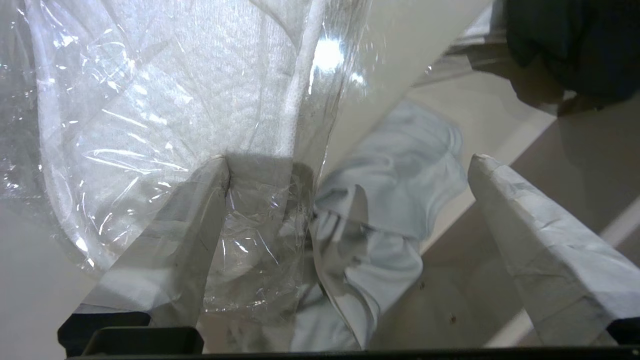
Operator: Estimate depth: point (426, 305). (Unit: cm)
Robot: 32.3 centimetres
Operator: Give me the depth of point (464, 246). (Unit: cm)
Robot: 34.4 centimetres
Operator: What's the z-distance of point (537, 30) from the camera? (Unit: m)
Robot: 0.306 metres
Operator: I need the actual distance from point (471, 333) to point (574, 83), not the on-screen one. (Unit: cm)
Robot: 26.3 centimetres
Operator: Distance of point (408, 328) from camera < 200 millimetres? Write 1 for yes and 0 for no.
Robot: 0
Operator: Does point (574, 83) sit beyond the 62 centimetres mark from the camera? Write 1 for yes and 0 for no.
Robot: 0
